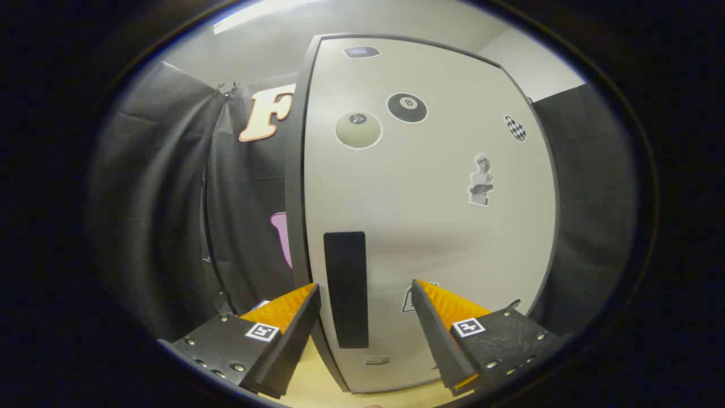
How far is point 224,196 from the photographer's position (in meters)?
0.375

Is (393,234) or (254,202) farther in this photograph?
(254,202)

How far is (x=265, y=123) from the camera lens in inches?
14.05

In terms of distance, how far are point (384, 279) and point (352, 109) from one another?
0.187 meters

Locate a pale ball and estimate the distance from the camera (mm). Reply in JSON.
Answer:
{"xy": [358, 131], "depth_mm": 153}

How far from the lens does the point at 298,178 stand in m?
0.145

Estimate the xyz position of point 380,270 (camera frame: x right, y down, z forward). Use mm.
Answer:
(12, 61, 160)

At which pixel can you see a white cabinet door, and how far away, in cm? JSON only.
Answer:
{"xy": [430, 215], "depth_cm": 16.2}

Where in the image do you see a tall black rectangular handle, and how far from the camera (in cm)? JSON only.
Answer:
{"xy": [346, 289], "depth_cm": 15.0}

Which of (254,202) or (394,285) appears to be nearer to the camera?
(394,285)

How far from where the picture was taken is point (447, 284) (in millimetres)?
166

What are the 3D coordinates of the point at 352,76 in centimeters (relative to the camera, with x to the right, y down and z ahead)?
(-1.7, -17.3, 15.3)

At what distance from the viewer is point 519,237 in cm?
17.5

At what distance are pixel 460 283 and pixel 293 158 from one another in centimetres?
21.8

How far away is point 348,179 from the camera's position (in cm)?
15.5

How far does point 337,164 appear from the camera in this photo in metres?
0.153

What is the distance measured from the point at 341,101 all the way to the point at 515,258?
0.292m

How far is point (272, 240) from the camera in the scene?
41.2cm

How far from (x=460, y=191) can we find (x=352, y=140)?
0.385 ft
